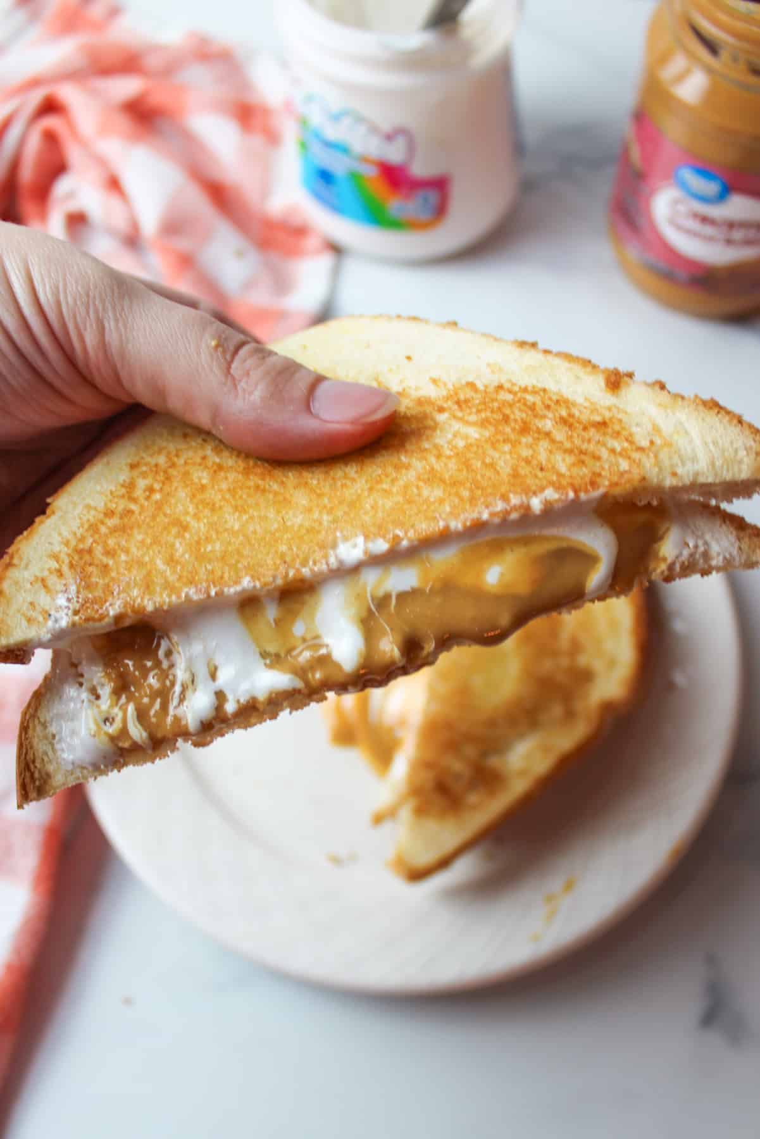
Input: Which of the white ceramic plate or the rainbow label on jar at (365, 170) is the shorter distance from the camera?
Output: The white ceramic plate.
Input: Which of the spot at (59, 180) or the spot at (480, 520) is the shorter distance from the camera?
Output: The spot at (480, 520).
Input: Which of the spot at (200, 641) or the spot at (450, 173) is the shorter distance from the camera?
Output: The spot at (200, 641).
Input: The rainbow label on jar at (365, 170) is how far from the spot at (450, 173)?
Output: 3.1 cm.
